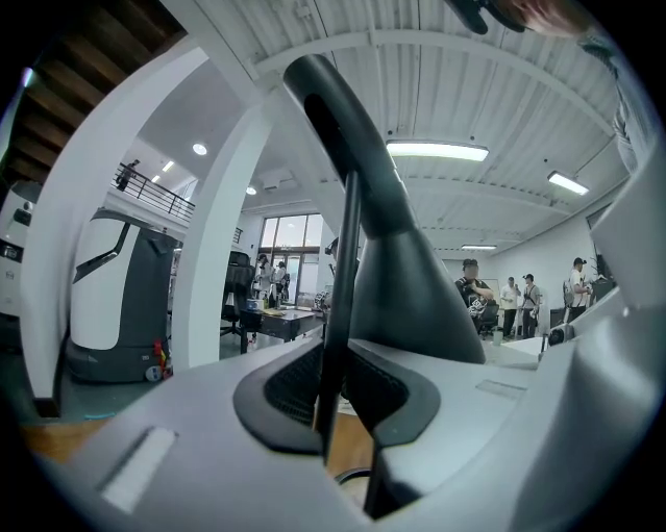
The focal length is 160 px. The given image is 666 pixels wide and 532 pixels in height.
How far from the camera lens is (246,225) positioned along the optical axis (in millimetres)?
7306

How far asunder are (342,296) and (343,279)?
1.0cm

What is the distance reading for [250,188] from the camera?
5902 millimetres

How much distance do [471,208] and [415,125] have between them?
7.810 ft

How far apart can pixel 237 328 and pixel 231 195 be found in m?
1.827

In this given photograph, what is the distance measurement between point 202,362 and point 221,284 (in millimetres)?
469

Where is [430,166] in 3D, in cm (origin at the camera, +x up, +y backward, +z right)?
(143.4, -181.3, 141.1)

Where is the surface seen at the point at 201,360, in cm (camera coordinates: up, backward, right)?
(-53.2, -64.6, -72.6)

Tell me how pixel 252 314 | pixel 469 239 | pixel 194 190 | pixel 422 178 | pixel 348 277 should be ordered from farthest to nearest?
1. pixel 194 190
2. pixel 469 239
3. pixel 422 178
4. pixel 252 314
5. pixel 348 277

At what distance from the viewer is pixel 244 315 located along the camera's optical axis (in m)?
1.158

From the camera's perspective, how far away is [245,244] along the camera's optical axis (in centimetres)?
720.0

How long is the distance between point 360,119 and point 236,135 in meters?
1.374

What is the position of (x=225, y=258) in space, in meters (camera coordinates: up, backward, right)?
(0.042, -0.843, -0.649)

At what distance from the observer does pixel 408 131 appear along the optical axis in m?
1.372

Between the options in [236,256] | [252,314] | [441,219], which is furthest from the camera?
[441,219]

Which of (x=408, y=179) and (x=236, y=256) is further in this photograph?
(x=408, y=179)

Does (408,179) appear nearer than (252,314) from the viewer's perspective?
No

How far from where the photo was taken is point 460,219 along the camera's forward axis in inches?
119.54

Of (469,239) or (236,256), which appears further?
(469,239)

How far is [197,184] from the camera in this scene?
15.939 ft

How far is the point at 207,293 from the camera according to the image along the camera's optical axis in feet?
2.393

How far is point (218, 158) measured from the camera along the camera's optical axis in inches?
32.95

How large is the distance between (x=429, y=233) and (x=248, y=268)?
4.319 meters
